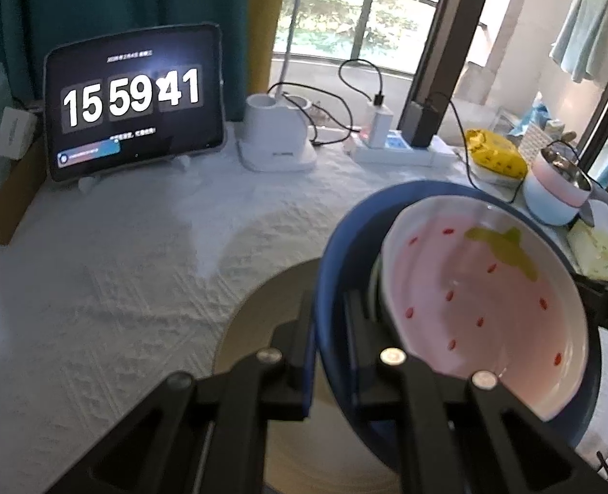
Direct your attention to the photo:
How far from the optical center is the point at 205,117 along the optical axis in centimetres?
34.1

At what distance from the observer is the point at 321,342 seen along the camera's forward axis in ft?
0.319

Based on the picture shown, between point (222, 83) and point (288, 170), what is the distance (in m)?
0.149

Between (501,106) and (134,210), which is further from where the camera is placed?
(501,106)

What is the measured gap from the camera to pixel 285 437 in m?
0.173

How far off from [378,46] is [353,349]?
2164 mm

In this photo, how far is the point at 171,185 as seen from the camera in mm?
320

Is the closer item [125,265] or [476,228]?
[476,228]

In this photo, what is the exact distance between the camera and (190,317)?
0.224 m

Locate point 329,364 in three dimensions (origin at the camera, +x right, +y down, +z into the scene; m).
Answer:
(0.008, 0.039, 0.093)

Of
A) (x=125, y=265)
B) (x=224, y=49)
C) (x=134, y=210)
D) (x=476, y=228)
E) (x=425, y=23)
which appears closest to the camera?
(x=476, y=228)

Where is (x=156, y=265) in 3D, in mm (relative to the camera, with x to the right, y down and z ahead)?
(-137, 19, 250)

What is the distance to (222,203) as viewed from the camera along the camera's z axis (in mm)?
317

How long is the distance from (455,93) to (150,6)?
2.220m

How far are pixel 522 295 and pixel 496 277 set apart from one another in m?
0.021

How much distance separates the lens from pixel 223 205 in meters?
0.315

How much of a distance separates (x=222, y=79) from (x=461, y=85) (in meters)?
2.137

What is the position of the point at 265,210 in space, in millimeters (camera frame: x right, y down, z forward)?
(-42, -39, 320)

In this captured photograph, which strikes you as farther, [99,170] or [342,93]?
[342,93]

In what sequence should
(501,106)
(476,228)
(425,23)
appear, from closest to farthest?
(476,228)
(425,23)
(501,106)

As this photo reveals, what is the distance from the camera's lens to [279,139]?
0.377 meters

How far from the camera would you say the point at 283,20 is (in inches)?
56.75

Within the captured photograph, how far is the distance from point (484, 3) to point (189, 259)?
661 millimetres
